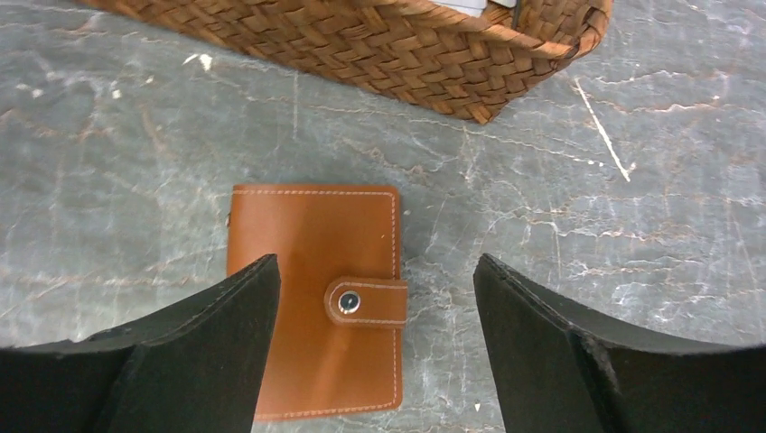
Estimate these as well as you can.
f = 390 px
What direction, left or right, puts the gripper in line with the card holder at [325, 225]?
[A] right
[B] left
[B]
Is the card holder at [325, 225] still farther away than 1 centimetre along the line the tool tip is pointing?
[A] No
[B] Yes
[B]
